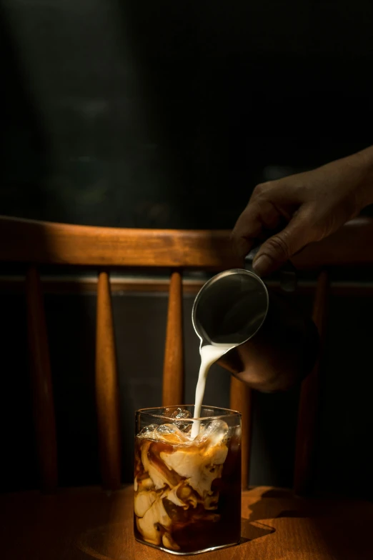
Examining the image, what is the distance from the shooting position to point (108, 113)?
39.4 inches

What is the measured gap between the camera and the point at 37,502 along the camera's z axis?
25.9 inches

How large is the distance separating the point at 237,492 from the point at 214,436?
65 millimetres

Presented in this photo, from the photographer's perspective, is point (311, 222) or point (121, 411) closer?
point (311, 222)

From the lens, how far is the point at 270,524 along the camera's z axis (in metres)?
0.58

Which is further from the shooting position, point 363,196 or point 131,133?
point 131,133

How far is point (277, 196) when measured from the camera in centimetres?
64

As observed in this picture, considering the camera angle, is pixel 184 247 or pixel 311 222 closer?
pixel 311 222

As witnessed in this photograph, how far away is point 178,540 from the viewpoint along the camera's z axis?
19.0 inches

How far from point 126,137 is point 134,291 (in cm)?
27

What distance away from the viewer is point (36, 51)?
3.27 ft

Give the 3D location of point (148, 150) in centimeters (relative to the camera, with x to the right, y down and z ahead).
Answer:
(-7, -23, 100)

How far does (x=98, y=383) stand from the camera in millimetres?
745

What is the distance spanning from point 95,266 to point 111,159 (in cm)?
29

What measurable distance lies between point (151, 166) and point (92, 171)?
103mm

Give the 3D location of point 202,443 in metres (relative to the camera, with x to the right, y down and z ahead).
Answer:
(0.01, 0.14, 0.49)

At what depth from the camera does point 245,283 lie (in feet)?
1.85

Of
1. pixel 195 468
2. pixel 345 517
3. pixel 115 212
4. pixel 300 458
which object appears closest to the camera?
pixel 195 468

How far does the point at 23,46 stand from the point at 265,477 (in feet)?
2.86

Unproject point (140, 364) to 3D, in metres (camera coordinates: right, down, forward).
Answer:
(-0.08, 0.15, 0.99)

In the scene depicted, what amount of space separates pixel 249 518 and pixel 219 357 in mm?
203

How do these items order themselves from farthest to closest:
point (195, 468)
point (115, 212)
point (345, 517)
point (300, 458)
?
point (115, 212) → point (300, 458) → point (345, 517) → point (195, 468)

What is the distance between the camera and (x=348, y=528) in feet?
1.89
